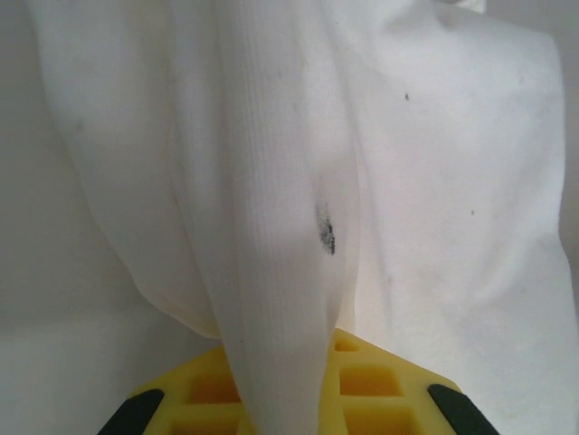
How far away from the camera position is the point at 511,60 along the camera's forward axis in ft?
0.465

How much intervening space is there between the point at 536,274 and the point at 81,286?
0.582 ft

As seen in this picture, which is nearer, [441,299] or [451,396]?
[451,396]

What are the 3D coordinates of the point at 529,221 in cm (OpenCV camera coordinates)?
(10.0, 0.2, 14.6)

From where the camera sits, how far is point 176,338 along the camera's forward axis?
0.437 feet

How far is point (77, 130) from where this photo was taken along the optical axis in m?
0.104

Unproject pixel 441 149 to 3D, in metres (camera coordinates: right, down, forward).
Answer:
(0.057, -0.026, 0.133)

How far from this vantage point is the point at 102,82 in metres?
0.106

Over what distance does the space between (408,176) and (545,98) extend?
0.076 m

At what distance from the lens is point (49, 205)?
0.405 feet

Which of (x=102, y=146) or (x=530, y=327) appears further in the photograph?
(x=530, y=327)

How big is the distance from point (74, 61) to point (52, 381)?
10.6cm

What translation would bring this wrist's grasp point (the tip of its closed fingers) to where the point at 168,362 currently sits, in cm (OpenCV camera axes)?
(-4.7, 1.9, 3.8)

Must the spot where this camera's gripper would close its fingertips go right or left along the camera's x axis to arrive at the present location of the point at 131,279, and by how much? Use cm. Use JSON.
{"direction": "left", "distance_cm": 6.0}

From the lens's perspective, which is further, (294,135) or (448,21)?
(448,21)

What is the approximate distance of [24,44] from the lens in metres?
0.124

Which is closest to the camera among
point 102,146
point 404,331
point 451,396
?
point 451,396

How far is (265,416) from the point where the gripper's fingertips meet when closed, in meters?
0.039

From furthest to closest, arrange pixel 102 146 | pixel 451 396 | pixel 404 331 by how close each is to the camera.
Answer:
pixel 404 331, pixel 102 146, pixel 451 396

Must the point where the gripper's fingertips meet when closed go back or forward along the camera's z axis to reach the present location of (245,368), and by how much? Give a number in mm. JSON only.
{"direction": "back", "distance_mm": 33}

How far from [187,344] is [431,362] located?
0.294 feet

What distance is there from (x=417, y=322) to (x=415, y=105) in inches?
3.09

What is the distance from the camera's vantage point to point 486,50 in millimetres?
138

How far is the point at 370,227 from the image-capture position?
0.388 feet

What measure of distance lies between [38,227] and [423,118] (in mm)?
143

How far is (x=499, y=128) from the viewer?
141 millimetres

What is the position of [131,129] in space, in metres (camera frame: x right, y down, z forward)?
(-0.046, -0.025, 0.103)
